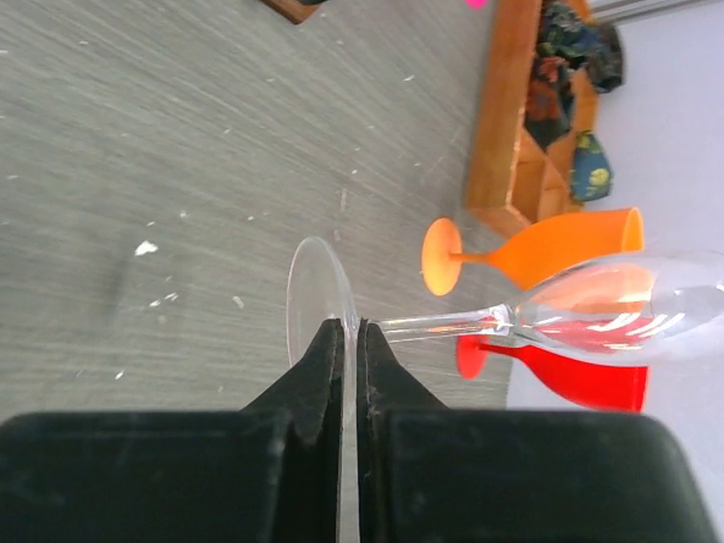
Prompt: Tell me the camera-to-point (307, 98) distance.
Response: 31.7 centimeters

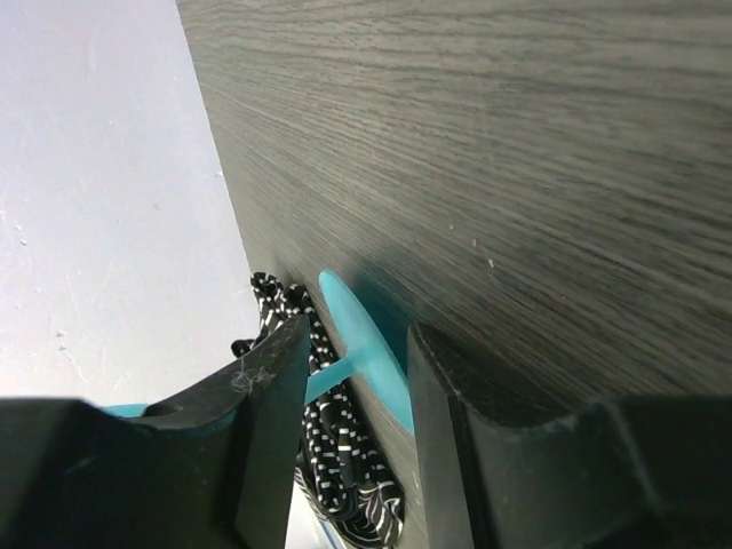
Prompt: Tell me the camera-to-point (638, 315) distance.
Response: 7.5 centimeters

